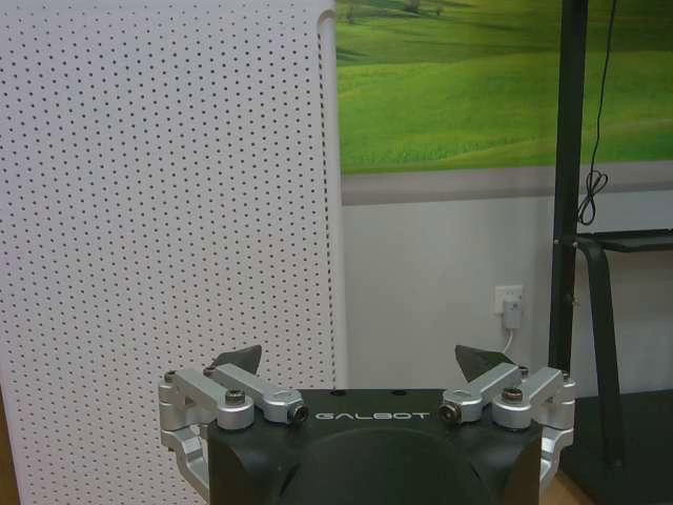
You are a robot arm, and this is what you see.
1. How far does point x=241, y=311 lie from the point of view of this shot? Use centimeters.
about 65.1 cm
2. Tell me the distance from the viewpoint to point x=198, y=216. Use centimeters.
about 62.5 cm
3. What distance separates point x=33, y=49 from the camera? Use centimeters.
about 57.5 cm
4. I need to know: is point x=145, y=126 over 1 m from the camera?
no
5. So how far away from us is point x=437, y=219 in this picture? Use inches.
about 46.4 in
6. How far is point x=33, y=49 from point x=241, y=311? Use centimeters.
about 47.2 cm
